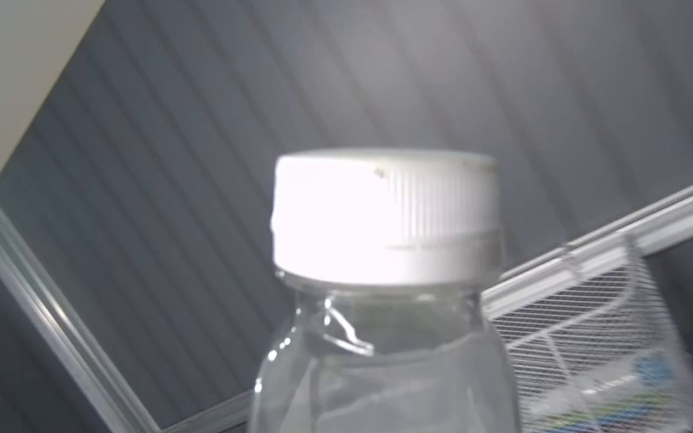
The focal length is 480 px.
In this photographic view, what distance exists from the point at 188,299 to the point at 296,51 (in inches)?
14.35

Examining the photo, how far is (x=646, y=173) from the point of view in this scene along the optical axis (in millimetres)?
386

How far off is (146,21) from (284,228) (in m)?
0.577

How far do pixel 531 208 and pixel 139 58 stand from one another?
46.0cm

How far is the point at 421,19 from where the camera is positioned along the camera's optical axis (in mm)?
434

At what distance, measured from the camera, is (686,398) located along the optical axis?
1.039ft

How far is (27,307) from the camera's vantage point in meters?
0.807

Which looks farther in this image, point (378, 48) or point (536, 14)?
point (378, 48)

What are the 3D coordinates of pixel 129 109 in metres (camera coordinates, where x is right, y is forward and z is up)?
(-0.259, 0.624, 0.116)

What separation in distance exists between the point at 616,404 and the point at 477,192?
0.371 m

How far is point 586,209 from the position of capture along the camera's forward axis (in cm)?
41.4

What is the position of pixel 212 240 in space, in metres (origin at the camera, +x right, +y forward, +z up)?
(-0.168, 0.631, -0.032)

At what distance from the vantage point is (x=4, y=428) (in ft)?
2.344

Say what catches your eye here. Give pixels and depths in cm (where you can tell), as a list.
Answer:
- grey ribbed wall (689,1): 34.4 cm
- white mesh basket (599,374)

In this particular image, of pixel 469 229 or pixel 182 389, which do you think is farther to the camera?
pixel 182 389

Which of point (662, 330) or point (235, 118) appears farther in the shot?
point (235, 118)

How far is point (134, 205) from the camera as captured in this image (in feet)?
2.210

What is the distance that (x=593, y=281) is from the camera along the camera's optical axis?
395 millimetres
